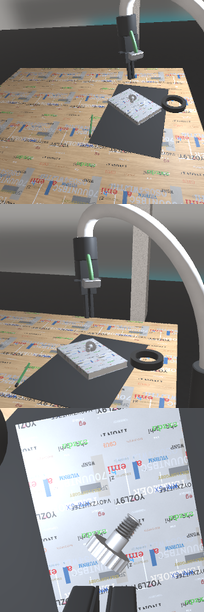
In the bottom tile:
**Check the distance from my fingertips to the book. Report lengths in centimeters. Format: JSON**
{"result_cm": 13}

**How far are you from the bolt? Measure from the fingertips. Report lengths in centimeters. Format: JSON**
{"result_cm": 9}

